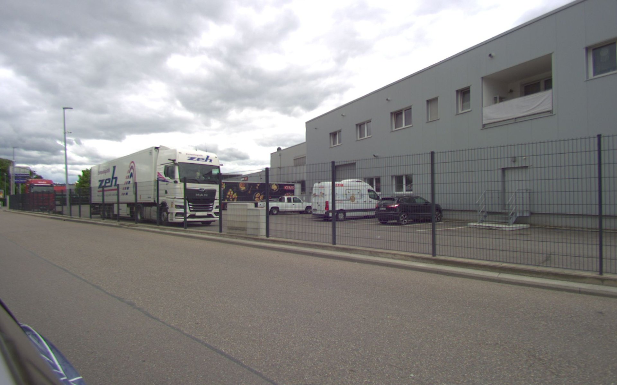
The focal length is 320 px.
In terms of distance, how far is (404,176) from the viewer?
23018mm

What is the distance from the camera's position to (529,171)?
1565 centimetres

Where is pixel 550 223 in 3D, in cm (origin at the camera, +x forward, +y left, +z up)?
(1480, -1139, -142)

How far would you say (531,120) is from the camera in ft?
50.2

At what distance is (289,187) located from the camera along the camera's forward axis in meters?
48.4

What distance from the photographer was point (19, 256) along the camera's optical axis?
30.1 feet

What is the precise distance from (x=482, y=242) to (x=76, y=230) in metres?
18.8

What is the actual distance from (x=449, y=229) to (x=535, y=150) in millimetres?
5672

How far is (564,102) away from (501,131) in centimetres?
291

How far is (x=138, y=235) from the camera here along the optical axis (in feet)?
45.5

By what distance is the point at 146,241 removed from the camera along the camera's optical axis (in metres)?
11.7

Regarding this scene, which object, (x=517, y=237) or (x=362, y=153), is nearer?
(x=517, y=237)

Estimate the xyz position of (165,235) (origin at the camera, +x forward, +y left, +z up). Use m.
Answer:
(12.95, 5.60, -1.75)

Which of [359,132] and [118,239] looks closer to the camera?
[118,239]

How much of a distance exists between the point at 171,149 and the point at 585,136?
61.3 ft

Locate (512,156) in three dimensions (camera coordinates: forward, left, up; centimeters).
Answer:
(1614, -1051, 170)

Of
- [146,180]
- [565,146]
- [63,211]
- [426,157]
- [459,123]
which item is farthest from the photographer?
[63,211]

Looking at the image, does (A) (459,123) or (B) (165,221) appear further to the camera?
(A) (459,123)

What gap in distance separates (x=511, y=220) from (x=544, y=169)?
2.88 metres

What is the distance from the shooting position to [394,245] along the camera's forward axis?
28.6 feet

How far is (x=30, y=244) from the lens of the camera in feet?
38.8

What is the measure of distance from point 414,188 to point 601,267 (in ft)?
53.7

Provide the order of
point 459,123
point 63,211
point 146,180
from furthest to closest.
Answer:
1. point 63,211
2. point 459,123
3. point 146,180
